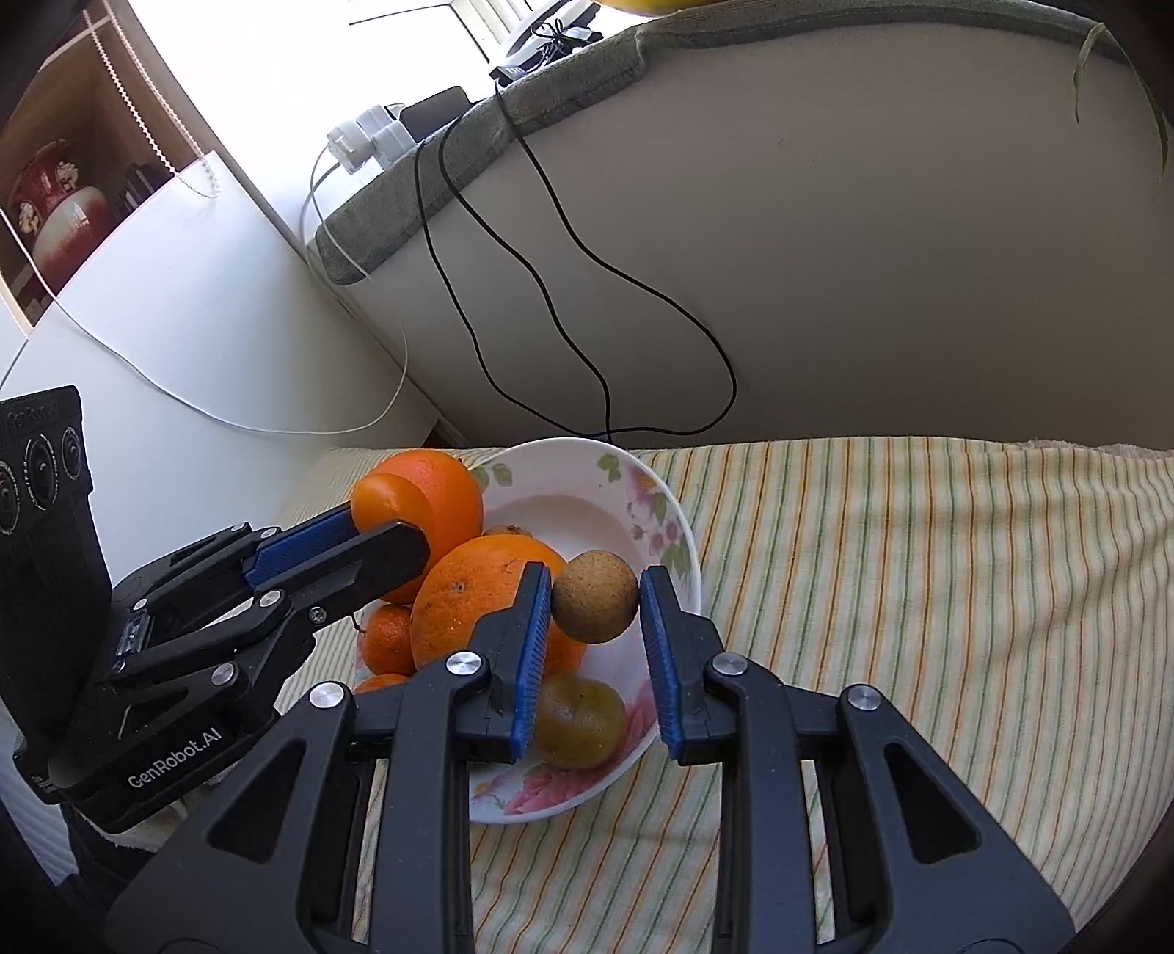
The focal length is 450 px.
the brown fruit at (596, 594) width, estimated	0.9 in
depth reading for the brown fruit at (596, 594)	4.4 in
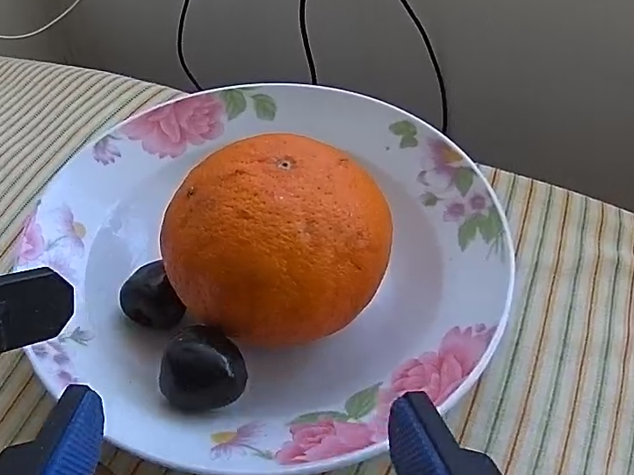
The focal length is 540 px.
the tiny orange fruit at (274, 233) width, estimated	2.6 in
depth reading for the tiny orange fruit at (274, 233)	5.7 in
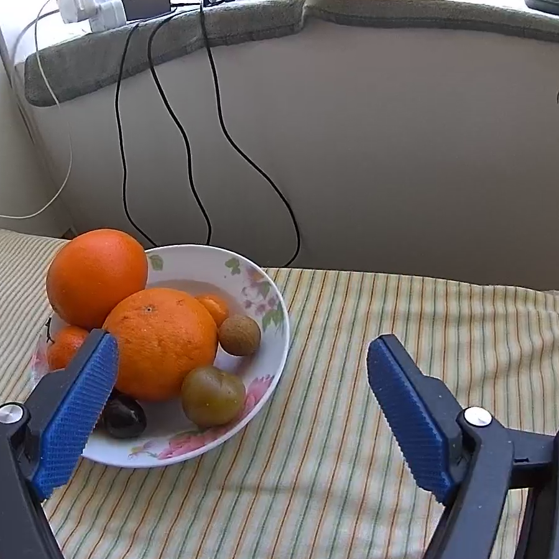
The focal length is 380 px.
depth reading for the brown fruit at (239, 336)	8.6 in
